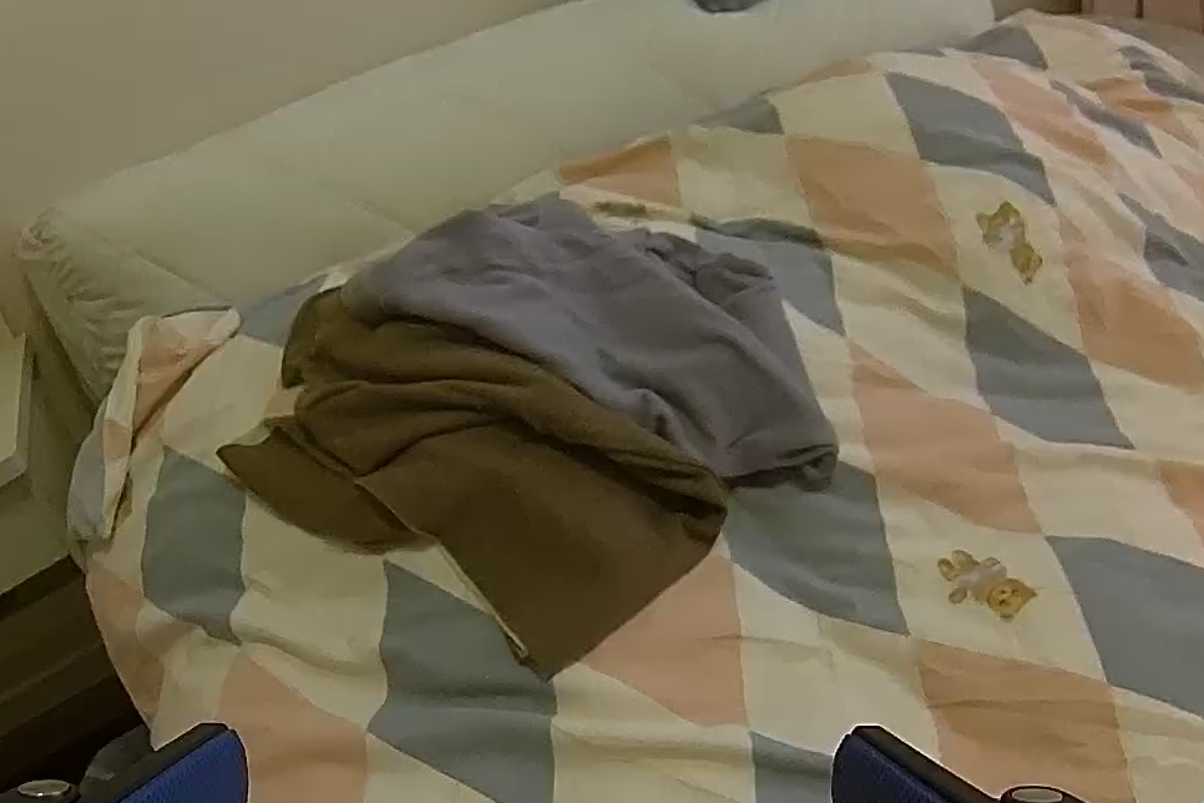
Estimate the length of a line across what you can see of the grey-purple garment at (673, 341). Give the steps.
Real size ~ 32.2 cm
Edge pixels: (427, 233), (818, 405)
Size in pixels = sqrt((818 - 427)**2 + (405 - 233)**2) = 427 px
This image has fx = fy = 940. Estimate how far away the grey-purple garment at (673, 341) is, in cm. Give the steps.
Depth = focal length * real size / size in pixels = 940 * 32.2 / 427 = 70.9 cm
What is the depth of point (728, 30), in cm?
111.7
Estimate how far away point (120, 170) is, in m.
1.03
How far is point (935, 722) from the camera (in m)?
0.52
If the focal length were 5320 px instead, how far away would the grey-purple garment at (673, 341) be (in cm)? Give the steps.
Depth = focal length * real size / size in pixels = 5320 * 32.2 / 427 = 401.2 cm
